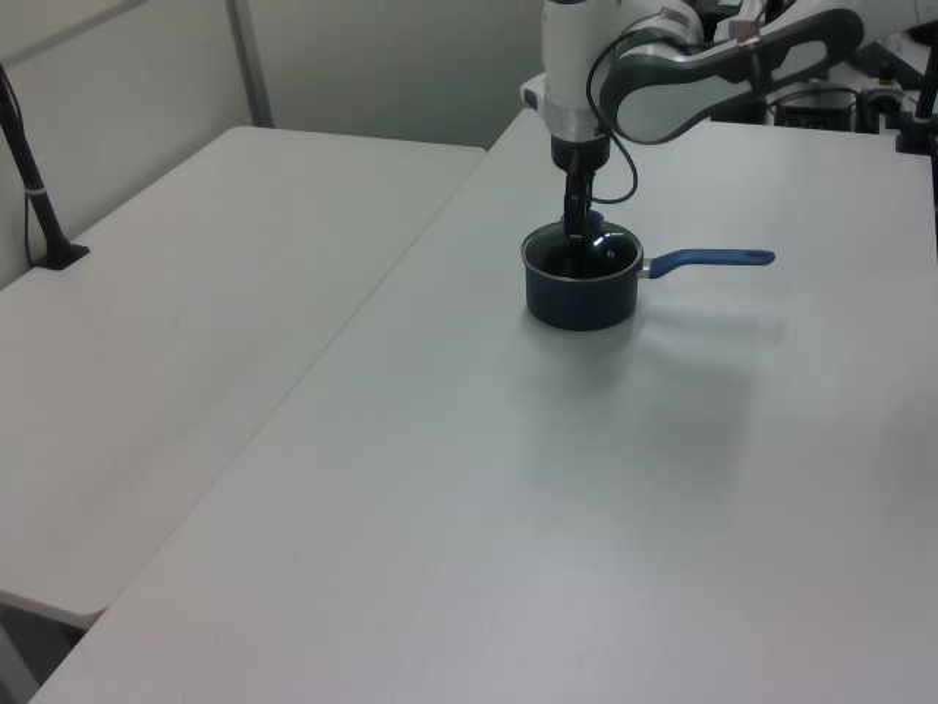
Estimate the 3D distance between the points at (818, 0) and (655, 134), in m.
0.19
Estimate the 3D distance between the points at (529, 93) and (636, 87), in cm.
22.5
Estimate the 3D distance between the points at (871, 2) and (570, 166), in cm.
38.3
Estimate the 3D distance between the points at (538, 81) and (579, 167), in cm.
11.8
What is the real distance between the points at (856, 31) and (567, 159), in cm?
36.2
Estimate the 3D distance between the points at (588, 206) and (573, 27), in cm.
25.7
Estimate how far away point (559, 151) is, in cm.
111.1
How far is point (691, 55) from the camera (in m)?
0.94
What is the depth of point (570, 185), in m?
1.14
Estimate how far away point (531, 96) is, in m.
1.11
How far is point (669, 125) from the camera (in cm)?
93.1
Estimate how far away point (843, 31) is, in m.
0.85
